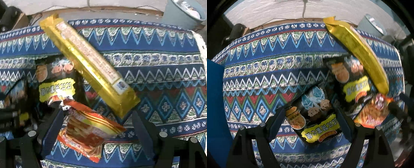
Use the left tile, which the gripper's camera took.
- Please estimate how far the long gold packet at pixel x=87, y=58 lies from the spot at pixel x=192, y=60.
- about 0.195 metres
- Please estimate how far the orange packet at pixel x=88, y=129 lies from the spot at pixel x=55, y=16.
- about 0.209 metres
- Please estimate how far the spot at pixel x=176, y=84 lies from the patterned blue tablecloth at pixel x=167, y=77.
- about 0.023 metres
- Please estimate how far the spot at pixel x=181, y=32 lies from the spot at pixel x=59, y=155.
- about 0.335 metres
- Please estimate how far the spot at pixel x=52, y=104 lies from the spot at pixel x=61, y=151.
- about 0.088 metres
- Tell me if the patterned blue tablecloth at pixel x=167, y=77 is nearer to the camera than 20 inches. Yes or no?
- yes
